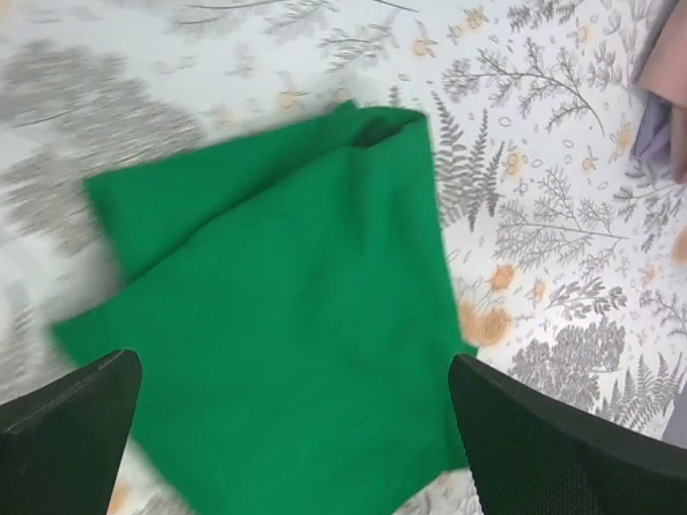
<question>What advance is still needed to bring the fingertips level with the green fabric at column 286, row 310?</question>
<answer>9.4 cm</answer>
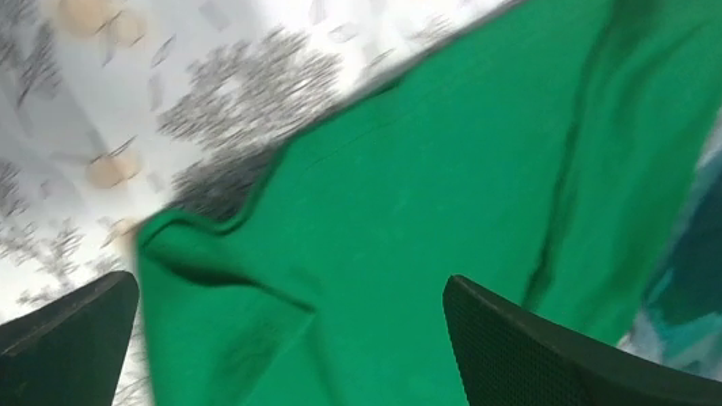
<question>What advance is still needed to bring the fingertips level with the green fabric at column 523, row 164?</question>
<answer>9.2 cm</answer>
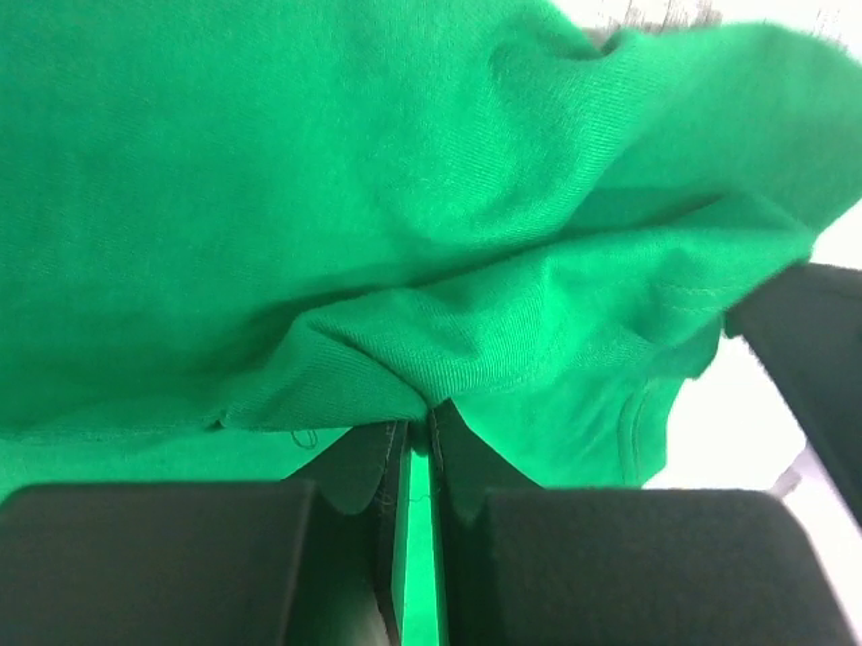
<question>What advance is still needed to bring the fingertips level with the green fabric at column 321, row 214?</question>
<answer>0.8 cm</answer>
